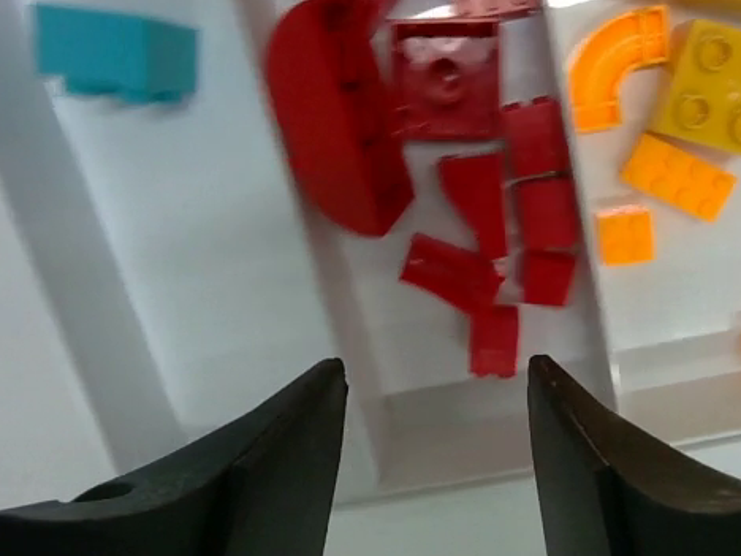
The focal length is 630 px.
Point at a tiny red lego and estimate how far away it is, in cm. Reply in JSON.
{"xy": [445, 56], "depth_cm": 17.2}
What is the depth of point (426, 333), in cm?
21.9
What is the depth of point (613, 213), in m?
0.20
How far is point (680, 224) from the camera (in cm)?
20.2
